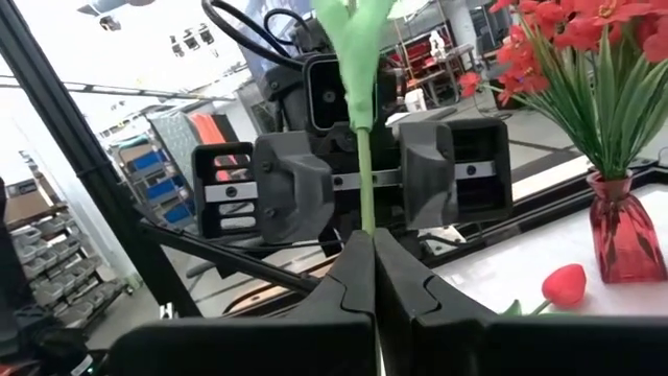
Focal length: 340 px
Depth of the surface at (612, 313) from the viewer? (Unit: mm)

317mm.

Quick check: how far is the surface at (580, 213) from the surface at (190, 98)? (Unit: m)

4.625m.

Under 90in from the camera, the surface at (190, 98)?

No.

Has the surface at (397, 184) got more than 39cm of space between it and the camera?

No.

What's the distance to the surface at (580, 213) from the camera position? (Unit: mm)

477mm.

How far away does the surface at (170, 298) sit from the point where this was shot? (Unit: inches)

19.9in.

